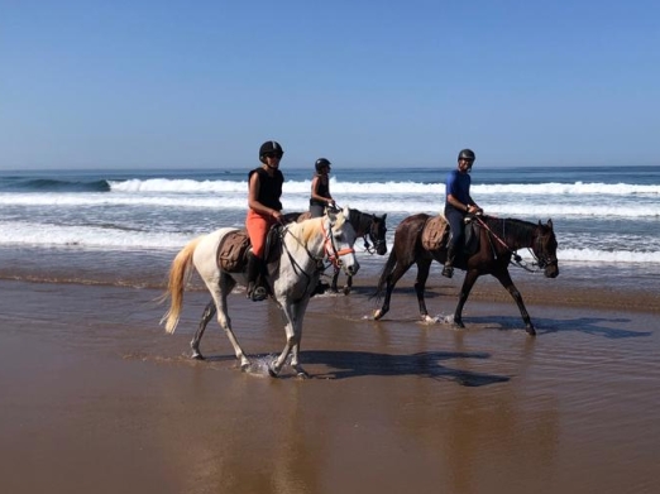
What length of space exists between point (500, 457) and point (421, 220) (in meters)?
5.51

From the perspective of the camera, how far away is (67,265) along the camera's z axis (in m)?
14.3

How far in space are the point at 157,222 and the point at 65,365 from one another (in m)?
16.2

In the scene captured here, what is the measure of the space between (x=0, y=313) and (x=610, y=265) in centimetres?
1063

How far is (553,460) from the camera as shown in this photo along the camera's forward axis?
4565 millimetres

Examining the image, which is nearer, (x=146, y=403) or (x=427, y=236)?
(x=146, y=403)

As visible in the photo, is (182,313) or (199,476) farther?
(182,313)

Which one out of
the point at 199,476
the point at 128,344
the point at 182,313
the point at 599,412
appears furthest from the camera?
the point at 182,313

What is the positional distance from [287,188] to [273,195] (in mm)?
40864

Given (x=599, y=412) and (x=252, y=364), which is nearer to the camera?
(x=599, y=412)

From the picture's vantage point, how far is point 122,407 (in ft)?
19.4

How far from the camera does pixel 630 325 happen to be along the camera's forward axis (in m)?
8.57

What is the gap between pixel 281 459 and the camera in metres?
4.76

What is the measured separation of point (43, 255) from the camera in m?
15.8

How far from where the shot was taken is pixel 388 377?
22.1 feet

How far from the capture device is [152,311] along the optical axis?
10076 mm

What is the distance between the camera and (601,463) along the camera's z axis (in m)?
4.48

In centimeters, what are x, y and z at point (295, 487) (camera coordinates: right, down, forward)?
(-20, 150, 432)

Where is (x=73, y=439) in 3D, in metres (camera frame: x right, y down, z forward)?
(-1.85, 1.39, 5.18)

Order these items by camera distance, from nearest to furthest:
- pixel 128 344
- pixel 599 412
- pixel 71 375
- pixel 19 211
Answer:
pixel 599 412, pixel 71 375, pixel 128 344, pixel 19 211

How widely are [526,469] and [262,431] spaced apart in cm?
203

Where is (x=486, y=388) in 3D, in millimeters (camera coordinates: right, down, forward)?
(1483, 1337, 6239)

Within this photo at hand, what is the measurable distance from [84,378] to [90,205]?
87.0 ft
